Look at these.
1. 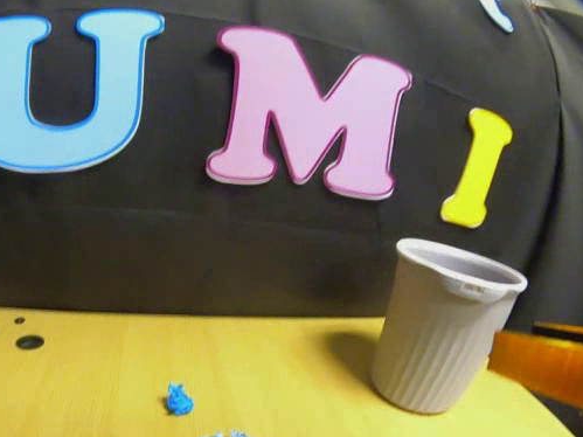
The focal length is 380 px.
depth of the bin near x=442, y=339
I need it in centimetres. 48.2 cm
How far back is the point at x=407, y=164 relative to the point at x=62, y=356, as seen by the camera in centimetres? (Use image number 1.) 25.9 cm
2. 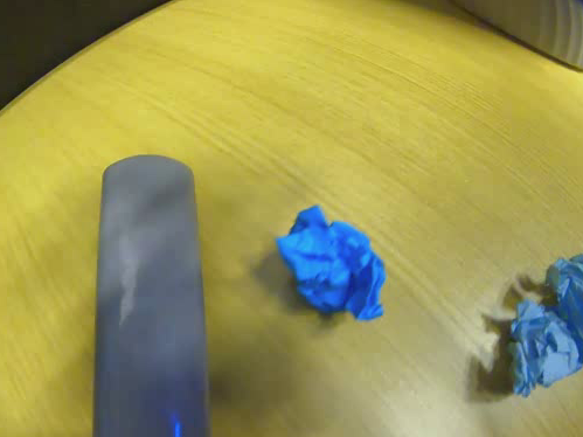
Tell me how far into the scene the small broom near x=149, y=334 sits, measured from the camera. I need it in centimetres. 10.1 cm
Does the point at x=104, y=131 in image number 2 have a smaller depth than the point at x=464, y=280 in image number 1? Yes
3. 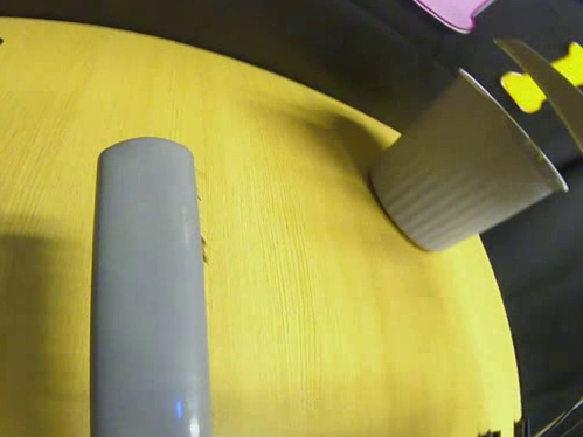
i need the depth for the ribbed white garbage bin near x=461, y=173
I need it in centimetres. 44.4 cm
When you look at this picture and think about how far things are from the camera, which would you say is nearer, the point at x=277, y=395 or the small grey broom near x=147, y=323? The small grey broom near x=147, y=323
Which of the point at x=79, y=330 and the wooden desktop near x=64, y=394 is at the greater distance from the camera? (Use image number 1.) The point at x=79, y=330
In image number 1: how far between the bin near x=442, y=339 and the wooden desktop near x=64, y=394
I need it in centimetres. 54.3 cm
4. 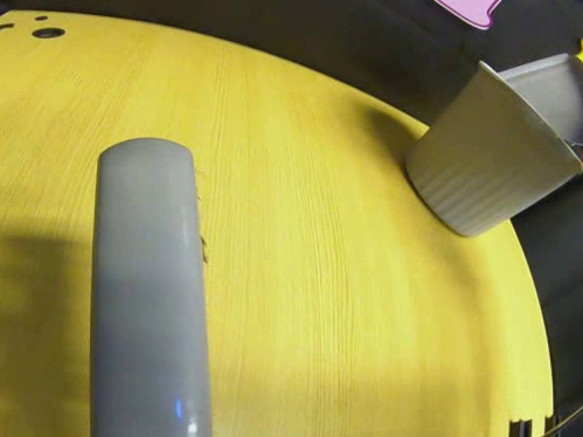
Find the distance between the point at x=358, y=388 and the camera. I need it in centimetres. 30.2 cm
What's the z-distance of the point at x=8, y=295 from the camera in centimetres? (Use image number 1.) 53.3 cm
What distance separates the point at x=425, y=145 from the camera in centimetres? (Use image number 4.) 55.8 cm
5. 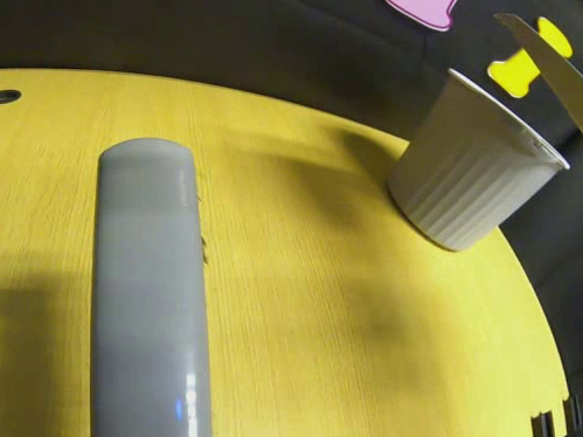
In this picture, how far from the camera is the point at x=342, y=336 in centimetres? 33.5 cm
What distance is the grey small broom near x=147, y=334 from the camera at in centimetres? 9.7 cm
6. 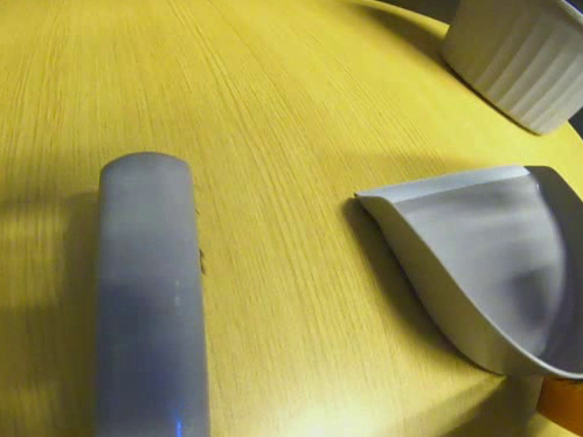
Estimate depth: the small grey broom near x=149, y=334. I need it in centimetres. 9.6 cm
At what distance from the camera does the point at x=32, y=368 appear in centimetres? 11.3 cm
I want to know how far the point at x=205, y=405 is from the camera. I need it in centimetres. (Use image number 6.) 9.5 cm
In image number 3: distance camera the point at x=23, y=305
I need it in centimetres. 19.5 cm
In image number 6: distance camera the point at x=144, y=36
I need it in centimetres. 27.3 cm
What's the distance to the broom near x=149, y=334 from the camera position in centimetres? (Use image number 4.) 9.5 cm
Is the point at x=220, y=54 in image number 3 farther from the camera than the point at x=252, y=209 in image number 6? Yes
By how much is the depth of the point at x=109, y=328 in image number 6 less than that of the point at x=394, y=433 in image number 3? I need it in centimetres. 23.2 cm
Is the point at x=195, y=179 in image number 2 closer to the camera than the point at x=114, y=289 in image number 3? No
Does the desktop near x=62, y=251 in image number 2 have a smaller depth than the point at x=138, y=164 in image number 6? No
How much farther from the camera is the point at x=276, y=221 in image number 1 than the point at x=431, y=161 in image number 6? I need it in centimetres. 40.5 cm
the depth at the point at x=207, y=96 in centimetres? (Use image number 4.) 47.2 cm
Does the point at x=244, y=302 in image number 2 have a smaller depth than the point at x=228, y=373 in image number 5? Yes
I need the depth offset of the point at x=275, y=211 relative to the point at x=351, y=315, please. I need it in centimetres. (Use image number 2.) 2.4 cm
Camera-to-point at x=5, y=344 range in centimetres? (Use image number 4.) 17.6 cm
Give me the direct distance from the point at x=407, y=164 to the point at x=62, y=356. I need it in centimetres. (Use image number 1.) 75.4 cm
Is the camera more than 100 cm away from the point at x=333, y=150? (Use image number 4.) No
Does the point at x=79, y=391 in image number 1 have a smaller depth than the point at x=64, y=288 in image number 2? No
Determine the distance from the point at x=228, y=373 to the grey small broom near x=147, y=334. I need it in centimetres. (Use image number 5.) 18.5 cm
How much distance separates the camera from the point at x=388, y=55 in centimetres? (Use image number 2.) 23.1 cm
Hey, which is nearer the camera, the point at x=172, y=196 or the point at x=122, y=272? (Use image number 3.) The point at x=122, y=272
